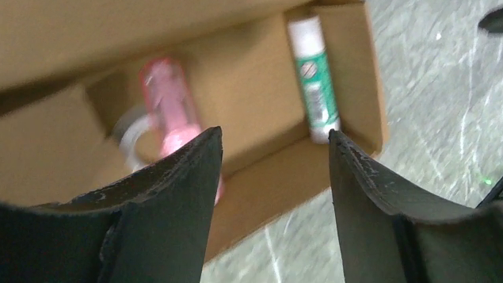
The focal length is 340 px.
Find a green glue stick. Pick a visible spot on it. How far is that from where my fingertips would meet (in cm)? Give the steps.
Where the fingertips would meet: pixel (275, 135), depth ≈ 14.9 cm
Green glue stick: pixel (305, 30), depth ≈ 20.4 cm
Ahead = object depth - fingertip depth = 20.4 - 14.9 = 5.5 cm
Right of the fingertips ≈ 1.6 cm
Down from the fingertips ≈ -5.6 cm
Total distance = √(ahead² + right² + down²) = √(5.5² + 1.6² + (-5.6)²) = 8.0 cm
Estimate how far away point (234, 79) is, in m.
0.207
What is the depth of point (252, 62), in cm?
21.1
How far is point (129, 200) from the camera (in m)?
0.072
